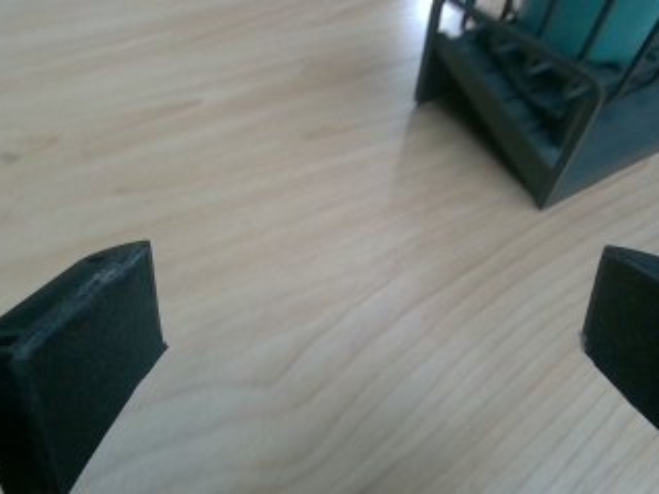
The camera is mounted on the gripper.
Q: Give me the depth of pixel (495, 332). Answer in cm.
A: Roughly 16 centimetres
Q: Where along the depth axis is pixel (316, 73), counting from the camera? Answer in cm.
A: Roughly 27 centimetres
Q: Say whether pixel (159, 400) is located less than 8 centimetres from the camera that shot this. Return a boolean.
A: False
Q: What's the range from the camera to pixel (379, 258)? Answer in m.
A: Roughly 0.18 metres
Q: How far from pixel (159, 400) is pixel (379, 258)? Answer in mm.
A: Roughly 94 millimetres
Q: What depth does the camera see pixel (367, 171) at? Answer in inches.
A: Roughly 8 inches
